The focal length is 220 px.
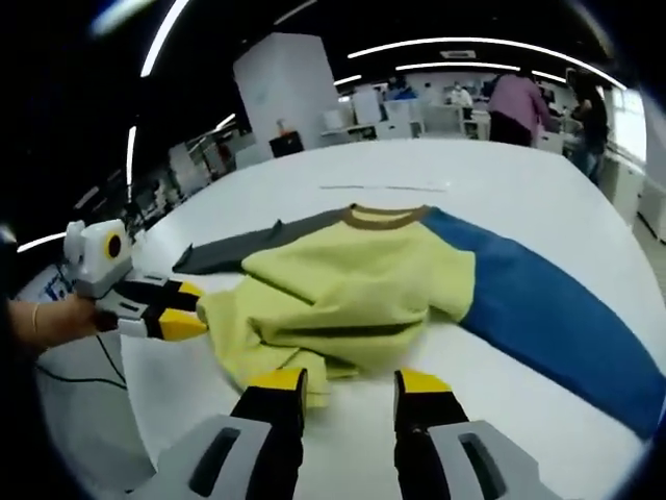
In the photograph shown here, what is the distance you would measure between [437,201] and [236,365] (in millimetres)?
353

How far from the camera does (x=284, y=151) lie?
2.438m

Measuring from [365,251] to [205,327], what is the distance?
0.171 meters

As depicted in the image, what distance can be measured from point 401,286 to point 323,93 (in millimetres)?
3499

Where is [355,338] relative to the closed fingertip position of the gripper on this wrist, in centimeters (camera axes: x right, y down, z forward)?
(-0.4, -0.7, 2.2)

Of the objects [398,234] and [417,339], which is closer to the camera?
[417,339]

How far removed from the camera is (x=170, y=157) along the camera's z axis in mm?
3463

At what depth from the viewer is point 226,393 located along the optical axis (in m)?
0.156

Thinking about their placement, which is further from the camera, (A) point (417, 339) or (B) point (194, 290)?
(B) point (194, 290)

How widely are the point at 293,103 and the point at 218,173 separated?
3431 millimetres

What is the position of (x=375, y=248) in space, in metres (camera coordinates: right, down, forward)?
(0.028, -0.019, 0.211)

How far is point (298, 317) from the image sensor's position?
0.504ft

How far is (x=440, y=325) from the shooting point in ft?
0.541

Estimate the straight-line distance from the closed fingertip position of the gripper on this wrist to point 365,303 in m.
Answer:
0.035

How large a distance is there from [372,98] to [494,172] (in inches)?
85.47

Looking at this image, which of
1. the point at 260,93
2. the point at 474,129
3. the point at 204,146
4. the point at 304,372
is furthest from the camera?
the point at 204,146

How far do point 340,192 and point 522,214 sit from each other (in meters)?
0.357

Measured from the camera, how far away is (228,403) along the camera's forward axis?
0.483 feet

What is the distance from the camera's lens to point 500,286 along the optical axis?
0.552 ft

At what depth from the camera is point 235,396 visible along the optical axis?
0.153 m

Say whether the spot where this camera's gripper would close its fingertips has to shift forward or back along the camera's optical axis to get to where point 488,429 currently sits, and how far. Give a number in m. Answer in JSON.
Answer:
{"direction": "back", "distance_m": 0.082}

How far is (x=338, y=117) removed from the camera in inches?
85.01

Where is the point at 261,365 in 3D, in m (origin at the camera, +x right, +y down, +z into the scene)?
(-0.065, 0.076, 0.152)

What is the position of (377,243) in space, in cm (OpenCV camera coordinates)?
(3.1, -2.4, 21.2)

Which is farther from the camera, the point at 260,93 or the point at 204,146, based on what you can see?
the point at 204,146

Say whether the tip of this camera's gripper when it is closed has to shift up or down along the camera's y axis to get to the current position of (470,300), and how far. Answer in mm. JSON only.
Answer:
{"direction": "up", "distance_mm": 29}

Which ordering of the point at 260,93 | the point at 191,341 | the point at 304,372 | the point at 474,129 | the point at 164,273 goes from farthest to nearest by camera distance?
the point at 260,93
the point at 474,129
the point at 164,273
the point at 191,341
the point at 304,372
